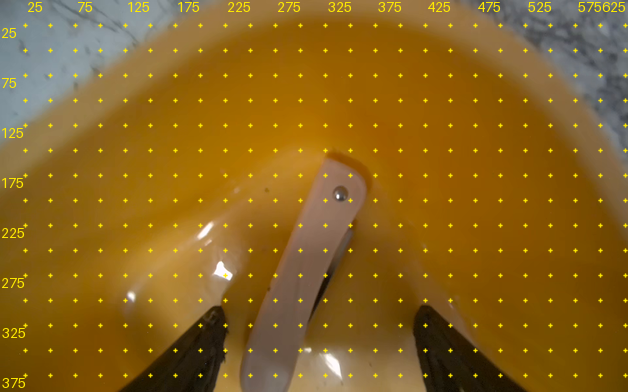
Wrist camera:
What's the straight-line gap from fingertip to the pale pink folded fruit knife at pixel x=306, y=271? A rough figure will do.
0.02m
